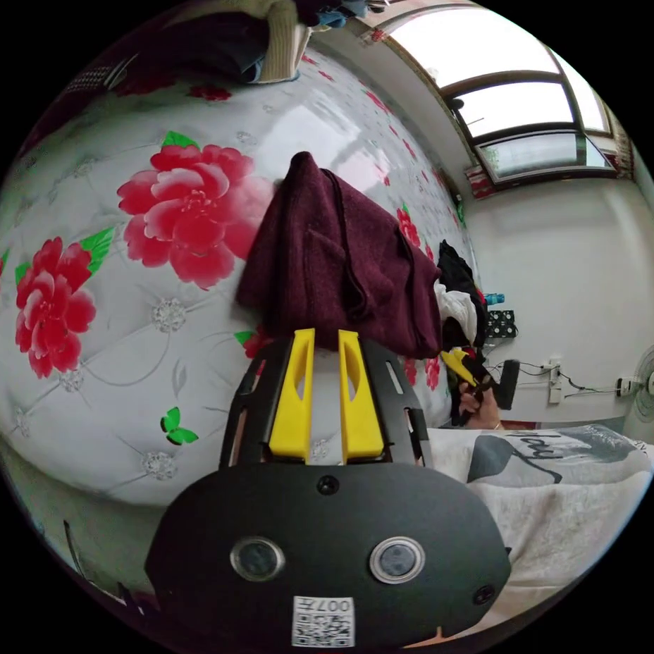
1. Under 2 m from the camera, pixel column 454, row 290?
Yep
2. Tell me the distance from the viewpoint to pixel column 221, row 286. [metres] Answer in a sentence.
From where the picture was taken, pixel column 221, row 286 is about 0.216 m away.
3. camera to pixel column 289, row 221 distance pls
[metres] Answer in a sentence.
The estimated depth of pixel column 289, row 221 from the camera is 0.234 m.
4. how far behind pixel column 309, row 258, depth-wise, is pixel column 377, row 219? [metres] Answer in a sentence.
Compared with pixel column 309, row 258, pixel column 377, row 219 is farther from the lens by 0.119 m.
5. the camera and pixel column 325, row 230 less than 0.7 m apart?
Yep
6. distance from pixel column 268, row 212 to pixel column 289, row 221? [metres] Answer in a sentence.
Pixel column 268, row 212 and pixel column 289, row 221 sit about 0.046 m from each other.
